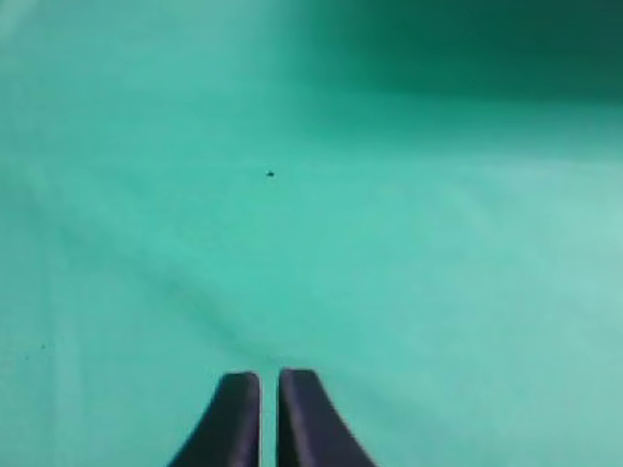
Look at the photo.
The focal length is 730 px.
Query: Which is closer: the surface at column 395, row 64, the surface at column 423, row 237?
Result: Between the surface at column 423, row 237 and the surface at column 395, row 64, the nearer to the camera turns out to be the surface at column 423, row 237.
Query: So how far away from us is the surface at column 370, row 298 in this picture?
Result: The camera sees the surface at column 370, row 298 at a depth of 31.5 centimetres.
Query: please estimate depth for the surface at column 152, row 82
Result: From where the picture was taken, the surface at column 152, row 82 is about 45.6 centimetres away.
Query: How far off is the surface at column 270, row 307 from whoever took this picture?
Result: The surface at column 270, row 307 sits 30.9 centimetres from the camera.
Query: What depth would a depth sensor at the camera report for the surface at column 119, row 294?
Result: The surface at column 119, row 294 appears at a camera distance of 31.1 centimetres.
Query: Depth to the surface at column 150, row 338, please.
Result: The depth of the surface at column 150, row 338 is 29.3 centimetres.
